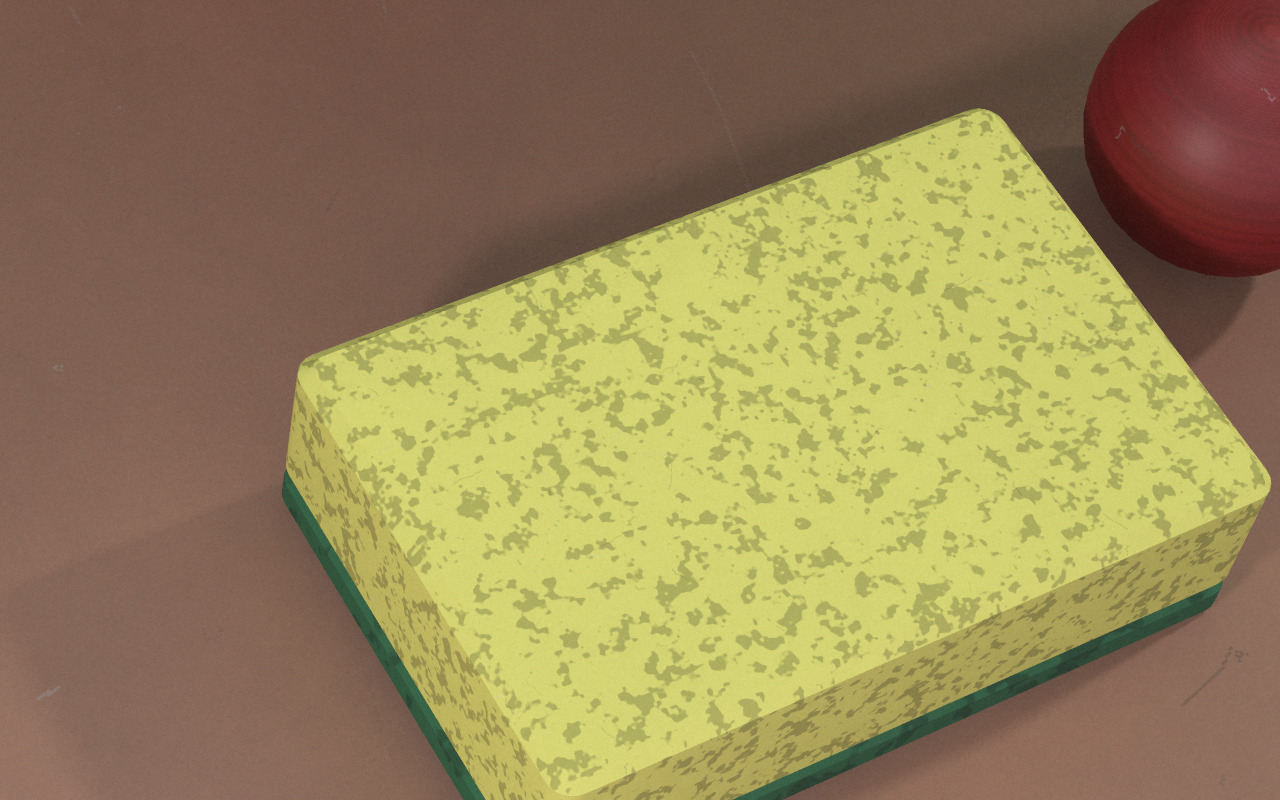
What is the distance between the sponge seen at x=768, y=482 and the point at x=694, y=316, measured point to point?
Approximately 2.7 centimeters
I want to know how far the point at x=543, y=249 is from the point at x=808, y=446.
Approximately 6.8 centimeters
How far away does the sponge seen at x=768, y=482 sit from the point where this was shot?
Approximately 50.3 centimeters
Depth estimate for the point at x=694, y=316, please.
Approximately 51.7 centimeters
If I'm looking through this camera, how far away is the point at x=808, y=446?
Approximately 50.8 centimeters
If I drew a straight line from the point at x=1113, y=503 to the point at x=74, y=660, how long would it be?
Approximately 13.7 centimeters
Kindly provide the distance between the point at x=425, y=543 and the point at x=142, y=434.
Approximately 5.9 centimeters
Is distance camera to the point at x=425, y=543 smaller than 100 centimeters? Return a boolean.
True
